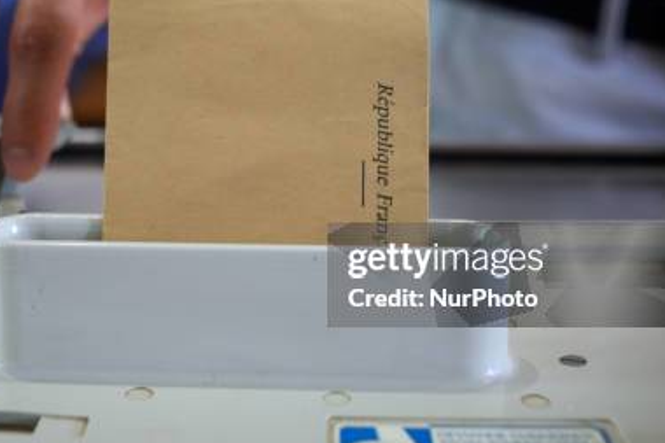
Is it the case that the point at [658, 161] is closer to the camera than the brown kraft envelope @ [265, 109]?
No.

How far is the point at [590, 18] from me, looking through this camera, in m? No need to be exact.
About 0.74 m.

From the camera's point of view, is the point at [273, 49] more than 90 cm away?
No.

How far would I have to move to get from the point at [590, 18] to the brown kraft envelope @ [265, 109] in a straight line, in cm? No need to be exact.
About 34 cm.

